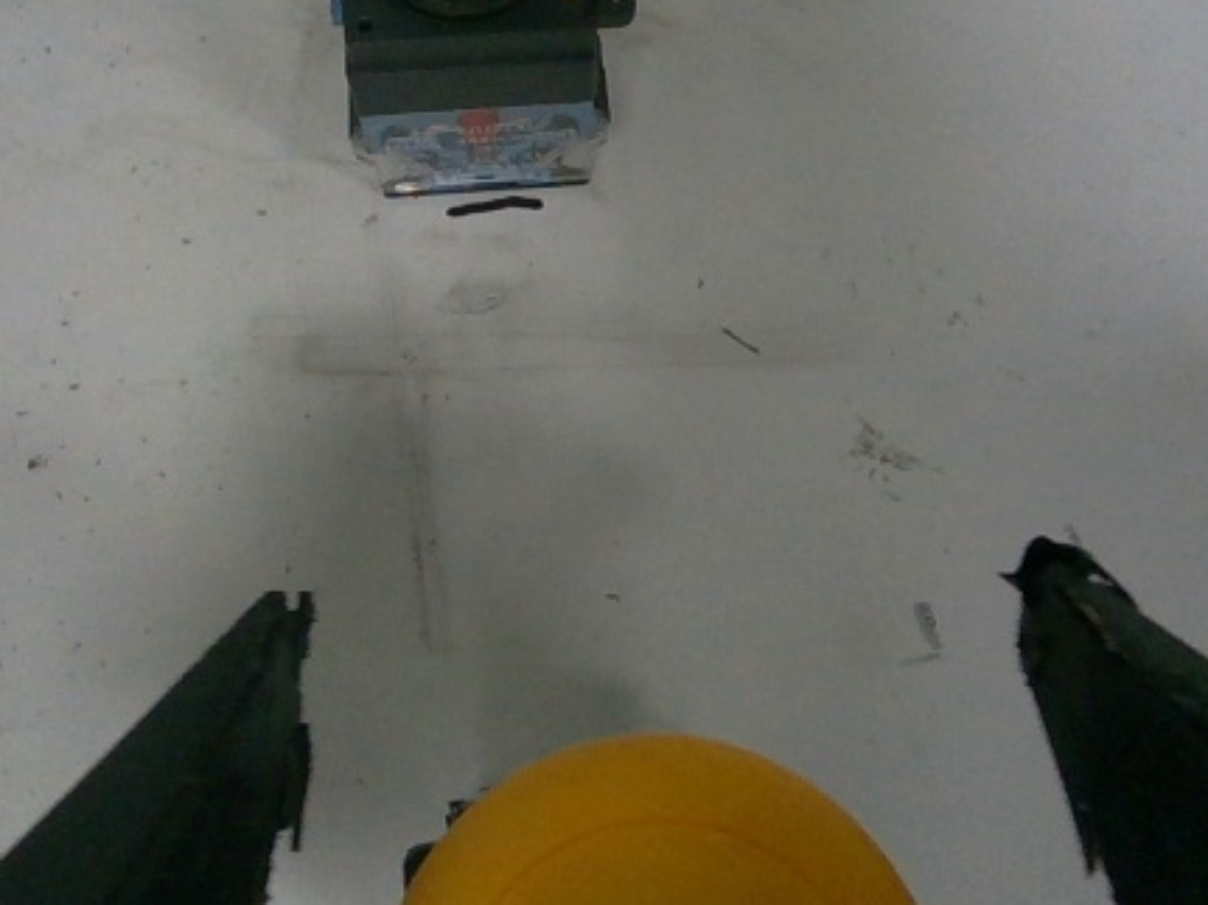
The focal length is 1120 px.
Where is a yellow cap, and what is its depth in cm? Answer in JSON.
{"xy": [643, 867], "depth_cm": 7.3}
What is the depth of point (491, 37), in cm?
13.9
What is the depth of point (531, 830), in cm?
7.5
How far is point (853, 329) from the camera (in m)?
0.167
